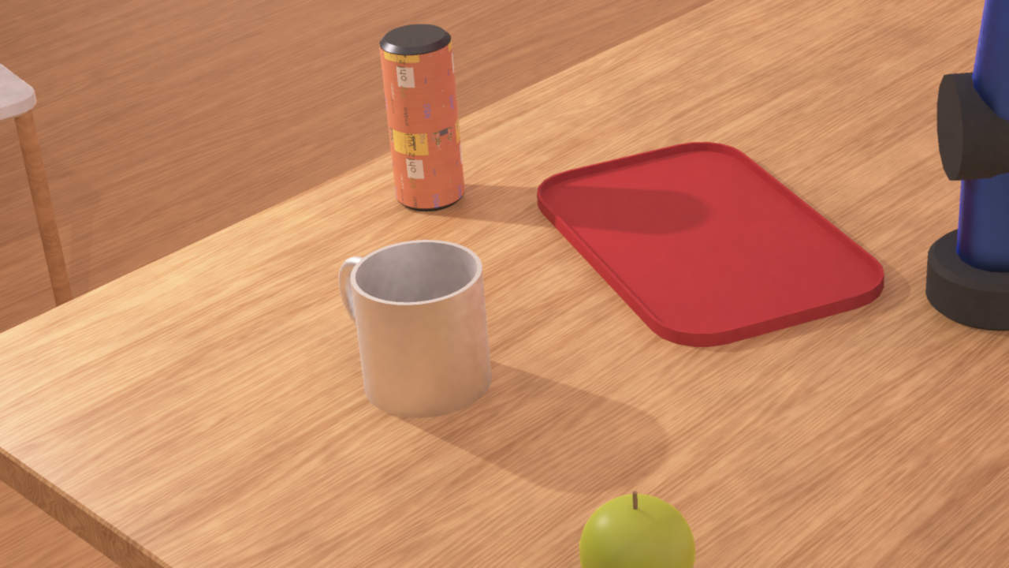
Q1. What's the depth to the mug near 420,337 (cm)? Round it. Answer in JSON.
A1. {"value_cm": 108}

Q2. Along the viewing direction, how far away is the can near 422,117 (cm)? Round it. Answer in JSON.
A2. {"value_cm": 131}

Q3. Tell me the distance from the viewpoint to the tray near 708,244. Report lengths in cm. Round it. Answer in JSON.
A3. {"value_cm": 127}

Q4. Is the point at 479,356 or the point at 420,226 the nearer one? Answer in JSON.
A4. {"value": "point at 479,356"}

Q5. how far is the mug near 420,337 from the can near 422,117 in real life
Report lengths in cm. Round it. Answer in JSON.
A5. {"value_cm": 28}

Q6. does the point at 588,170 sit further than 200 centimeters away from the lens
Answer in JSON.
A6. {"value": false}

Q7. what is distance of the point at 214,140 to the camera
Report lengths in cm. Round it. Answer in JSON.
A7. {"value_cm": 360}

